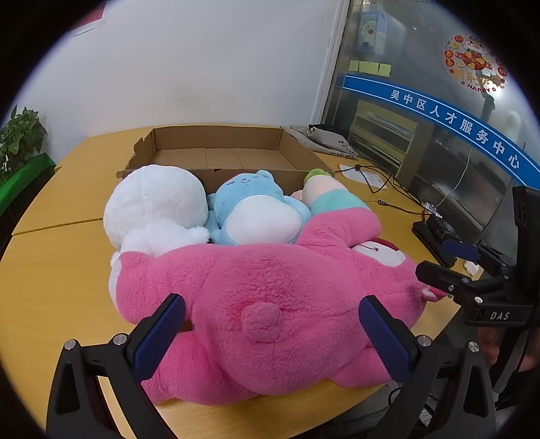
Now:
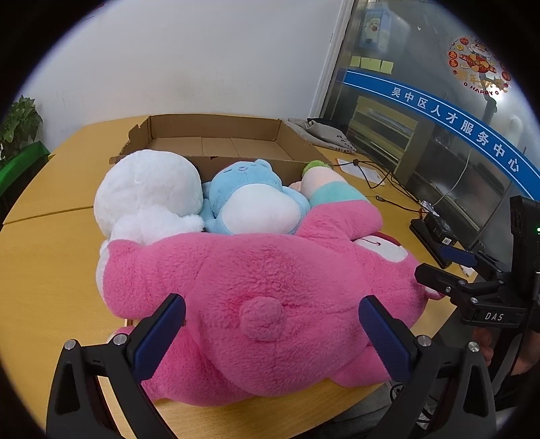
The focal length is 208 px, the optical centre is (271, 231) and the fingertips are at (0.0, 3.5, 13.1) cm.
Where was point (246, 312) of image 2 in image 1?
[247, 315]
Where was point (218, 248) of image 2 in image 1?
[222, 259]
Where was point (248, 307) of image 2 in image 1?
[249, 312]
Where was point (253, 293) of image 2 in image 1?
[254, 299]
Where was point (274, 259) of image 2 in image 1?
[272, 267]
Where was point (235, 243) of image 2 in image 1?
[238, 254]
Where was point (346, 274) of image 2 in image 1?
[343, 279]
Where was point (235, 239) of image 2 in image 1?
[238, 250]
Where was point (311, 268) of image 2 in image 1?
[308, 275]
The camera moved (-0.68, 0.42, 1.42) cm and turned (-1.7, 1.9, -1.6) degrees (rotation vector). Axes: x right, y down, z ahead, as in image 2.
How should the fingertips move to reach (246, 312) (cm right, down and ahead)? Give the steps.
Same point in image 1: (247, 315)
Lens distortion: small
Corrected for the turn = (247, 315) rotated by (1.7, -1.9, 1.6) degrees = (238, 307)
Disparity in x = 238 - 246 = -8 px, too small to triangulate
Depth ≈ 11.5 cm
Right of the camera ≈ -1.5 cm
Down from the camera ≈ 4.7 cm
Offset = (right, down, depth) - fingertips = (-1.5, 4.7, 11.5) - (0.0, 3.5, 13.1) = (-1.5, 1.2, -1.6) cm
Between the fingers? yes
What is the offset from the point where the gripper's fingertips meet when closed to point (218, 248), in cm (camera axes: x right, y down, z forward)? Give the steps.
Same point in image 1: (222, 259)
Lens distortion: small
Corrected for the turn = (222, 259) rotated by (1.7, -1.9, 1.6) degrees = (214, 251)
Disparity in x = 214 - 218 = -4 px, too small to triangulate
Depth ≈ 14.9 cm
Right of the camera = (x - centre x) * depth / focal length = (218 - 271) * 14.9 / 208 = -3.8 cm
Down from the camera = (y - centre y) * depth / focal length = (248 - 231) * 14.9 / 208 = 1.2 cm
Offset = (right, down, depth) - fingertips = (-3.8, 1.2, 14.9) - (0.0, 3.5, 13.1) = (-3.8, -2.3, 1.8) cm
Between the fingers? no
